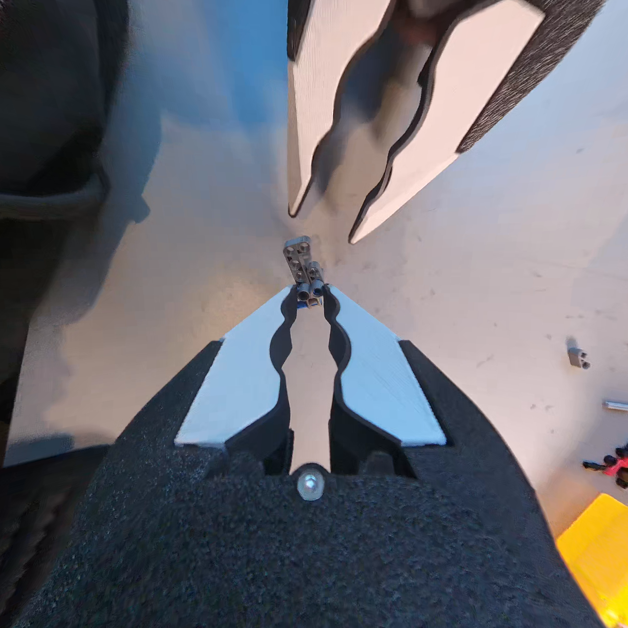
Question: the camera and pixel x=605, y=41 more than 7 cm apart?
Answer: Yes

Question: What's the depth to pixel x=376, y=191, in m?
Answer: 0.132 m

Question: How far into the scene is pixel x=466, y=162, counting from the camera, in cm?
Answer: 17.5 cm

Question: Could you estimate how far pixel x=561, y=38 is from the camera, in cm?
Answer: 8.5 cm

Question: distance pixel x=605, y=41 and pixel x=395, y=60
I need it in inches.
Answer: 5.4 in

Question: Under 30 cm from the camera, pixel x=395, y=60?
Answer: Yes

